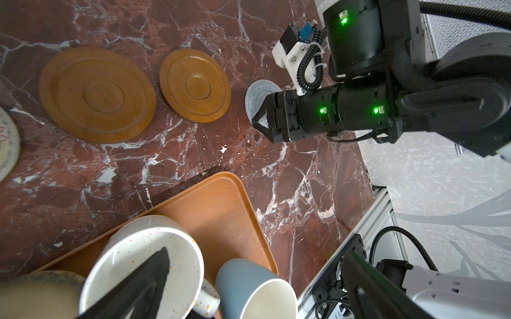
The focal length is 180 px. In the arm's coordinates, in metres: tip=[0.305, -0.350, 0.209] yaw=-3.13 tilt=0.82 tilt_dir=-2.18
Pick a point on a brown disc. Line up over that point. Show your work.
Brown disc: pixel (96, 92)
Going straight down, the gripper lands at: (180, 218)
Error right in the picture ≈ -0.106 m
Error up in the picture ≈ 0.146 m
Picture right, in the arm's axes = (cos(yaw), sin(yaw)) = (cos(-3.13), sin(-3.13)) = (-1.000, -0.012)
Picture up, in the arm's axes = (-sin(yaw), cos(yaw)) = (0.012, -1.000)
Move = error right × picture right + error up × picture up = -0.106 × (-1.000, -0.012) + 0.146 × (0.012, -1.000) = (0.108, -0.145) m
Goal = tip + move = (0.305, -0.350) + (0.108, -0.145) = (0.413, -0.495) m
Distance to move = √(0.108² + (-0.145)²) = 0.181 m
Lined up before moving (within 0.02 m)? 0.181 ≥ 0.02, so no
